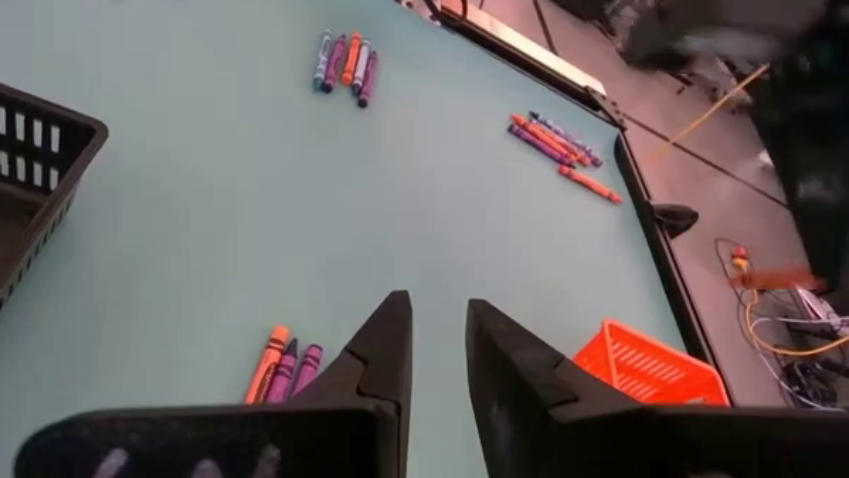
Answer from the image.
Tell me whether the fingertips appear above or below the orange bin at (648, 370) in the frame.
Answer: Above
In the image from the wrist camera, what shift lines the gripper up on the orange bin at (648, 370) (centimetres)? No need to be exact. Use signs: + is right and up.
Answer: [+17, -15]
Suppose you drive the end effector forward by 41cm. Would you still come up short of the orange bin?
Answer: No
